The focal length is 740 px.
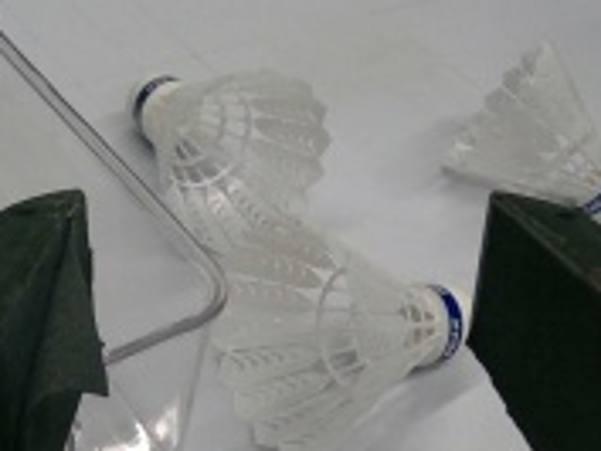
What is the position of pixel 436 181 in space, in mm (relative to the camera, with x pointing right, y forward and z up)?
(56, 317, 18)

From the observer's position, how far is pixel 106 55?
1.087ft

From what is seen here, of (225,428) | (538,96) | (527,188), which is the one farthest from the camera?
(527,188)

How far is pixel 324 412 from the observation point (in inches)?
8.45

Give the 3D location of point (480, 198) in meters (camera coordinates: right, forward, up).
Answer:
(0.074, 0.315, 0.011)

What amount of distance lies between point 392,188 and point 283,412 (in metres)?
0.124

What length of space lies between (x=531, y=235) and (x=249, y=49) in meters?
0.281

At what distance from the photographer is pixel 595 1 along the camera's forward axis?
500 millimetres

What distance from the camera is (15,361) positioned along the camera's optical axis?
7.7cm

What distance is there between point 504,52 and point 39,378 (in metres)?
0.380

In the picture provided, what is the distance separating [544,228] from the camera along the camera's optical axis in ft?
0.330

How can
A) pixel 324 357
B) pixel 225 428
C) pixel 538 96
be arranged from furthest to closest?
pixel 538 96 > pixel 324 357 > pixel 225 428

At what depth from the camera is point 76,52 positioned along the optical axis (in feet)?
1.074

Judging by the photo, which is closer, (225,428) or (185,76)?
(225,428)

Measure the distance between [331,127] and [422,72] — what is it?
0.079 m

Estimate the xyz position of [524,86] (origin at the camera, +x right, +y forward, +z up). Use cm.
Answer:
(8.2, 28.4, 5.1)

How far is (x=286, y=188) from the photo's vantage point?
0.271 meters

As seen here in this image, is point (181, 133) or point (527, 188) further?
point (527, 188)

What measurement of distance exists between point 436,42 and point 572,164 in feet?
0.452

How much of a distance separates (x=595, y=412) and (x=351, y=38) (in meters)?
0.329

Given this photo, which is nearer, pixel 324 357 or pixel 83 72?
pixel 324 357

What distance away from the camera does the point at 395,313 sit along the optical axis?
0.633ft

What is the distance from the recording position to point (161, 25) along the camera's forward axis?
14.22 inches
